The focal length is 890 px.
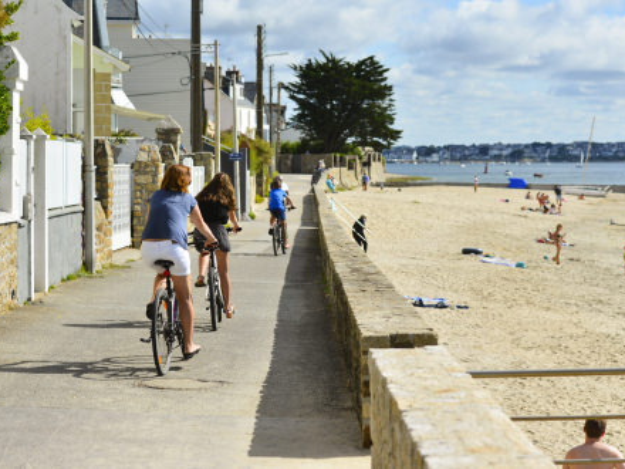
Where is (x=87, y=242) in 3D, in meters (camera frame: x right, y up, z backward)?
(-3.71, -0.13, -14.82)

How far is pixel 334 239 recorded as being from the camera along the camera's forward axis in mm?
14794

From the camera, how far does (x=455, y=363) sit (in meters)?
4.44

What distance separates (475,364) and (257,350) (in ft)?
19.0

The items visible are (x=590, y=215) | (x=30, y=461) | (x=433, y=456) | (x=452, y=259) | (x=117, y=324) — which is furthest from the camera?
(x=590, y=215)

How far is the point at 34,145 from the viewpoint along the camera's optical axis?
12.5 metres

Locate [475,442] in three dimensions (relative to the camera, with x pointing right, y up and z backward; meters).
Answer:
(0.56, -0.71, -3.03)

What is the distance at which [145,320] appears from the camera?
35.2 feet

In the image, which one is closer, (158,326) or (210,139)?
(158,326)

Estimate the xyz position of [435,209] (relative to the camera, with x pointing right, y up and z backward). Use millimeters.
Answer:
(7509, 1520, -54118)

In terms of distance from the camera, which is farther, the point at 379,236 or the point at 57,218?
the point at 379,236

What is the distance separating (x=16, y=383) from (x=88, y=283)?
645 centimetres

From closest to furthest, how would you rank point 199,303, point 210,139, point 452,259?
point 199,303 → point 452,259 → point 210,139

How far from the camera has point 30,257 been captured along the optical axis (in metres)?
11.7

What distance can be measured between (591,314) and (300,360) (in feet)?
45.5

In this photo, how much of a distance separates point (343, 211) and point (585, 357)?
29057 millimetres

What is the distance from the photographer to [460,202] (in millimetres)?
68222

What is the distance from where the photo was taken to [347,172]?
79439 mm

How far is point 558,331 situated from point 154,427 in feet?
42.8

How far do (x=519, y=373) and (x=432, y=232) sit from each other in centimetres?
3695

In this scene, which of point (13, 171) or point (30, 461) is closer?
point (30, 461)

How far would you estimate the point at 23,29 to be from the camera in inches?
1094

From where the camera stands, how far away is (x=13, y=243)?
35.6ft
